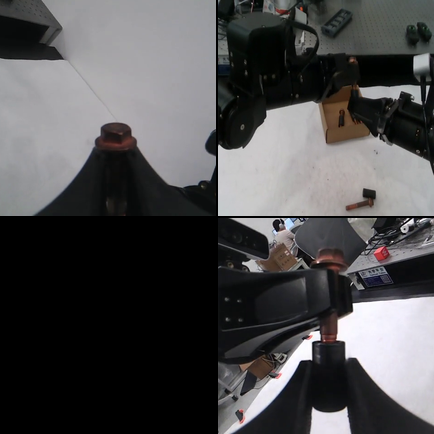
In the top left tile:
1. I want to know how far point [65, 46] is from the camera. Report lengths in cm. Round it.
Around 80 cm
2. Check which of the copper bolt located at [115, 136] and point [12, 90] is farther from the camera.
Point [12, 90]
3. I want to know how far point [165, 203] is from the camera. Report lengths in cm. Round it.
Around 7 cm
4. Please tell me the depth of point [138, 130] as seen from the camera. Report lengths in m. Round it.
Around 0.72 m
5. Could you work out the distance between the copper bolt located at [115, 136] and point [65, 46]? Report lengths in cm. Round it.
Around 75 cm
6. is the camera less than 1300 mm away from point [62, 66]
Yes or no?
Yes
